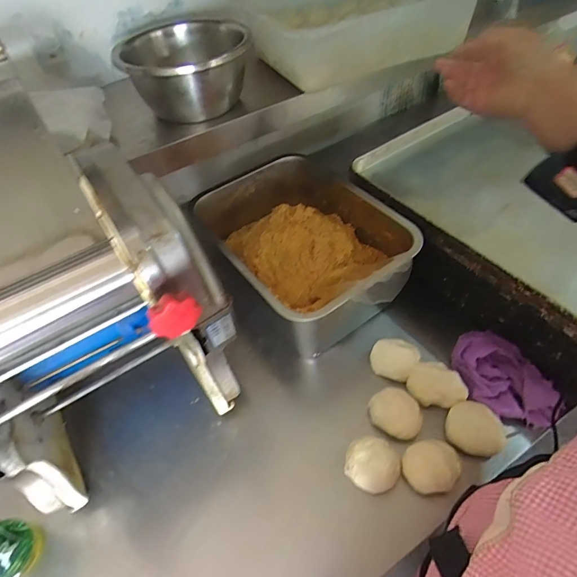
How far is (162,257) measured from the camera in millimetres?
351

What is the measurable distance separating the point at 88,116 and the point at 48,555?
597 mm

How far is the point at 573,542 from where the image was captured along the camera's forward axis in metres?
0.225

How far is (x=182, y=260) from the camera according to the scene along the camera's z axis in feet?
1.182

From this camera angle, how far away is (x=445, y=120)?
89.4 cm

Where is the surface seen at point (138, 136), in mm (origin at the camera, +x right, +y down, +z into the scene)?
(-230, -234, 618)

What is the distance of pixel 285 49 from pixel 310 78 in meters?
0.062

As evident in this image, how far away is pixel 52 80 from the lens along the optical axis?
0.662 m

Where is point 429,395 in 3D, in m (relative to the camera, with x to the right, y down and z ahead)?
(0.207, 0.157, 0.591)

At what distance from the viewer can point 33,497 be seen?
487mm

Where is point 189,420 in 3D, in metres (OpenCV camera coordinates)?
(-0.152, 0.202, 0.618)

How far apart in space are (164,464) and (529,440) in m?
0.518

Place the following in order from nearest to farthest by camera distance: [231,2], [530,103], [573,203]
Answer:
[573,203] < [530,103] < [231,2]

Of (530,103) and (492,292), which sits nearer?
(530,103)

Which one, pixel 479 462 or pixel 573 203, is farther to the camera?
pixel 479 462

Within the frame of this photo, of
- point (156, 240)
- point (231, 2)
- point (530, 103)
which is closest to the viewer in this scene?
point (156, 240)

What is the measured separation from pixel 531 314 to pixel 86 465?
68.2 cm

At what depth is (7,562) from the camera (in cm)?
46.5

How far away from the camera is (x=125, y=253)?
13.40 inches

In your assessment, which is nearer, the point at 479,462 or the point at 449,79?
the point at 449,79

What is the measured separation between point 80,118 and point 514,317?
2.270ft

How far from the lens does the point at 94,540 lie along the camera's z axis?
53.0 cm

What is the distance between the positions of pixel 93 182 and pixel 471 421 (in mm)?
554
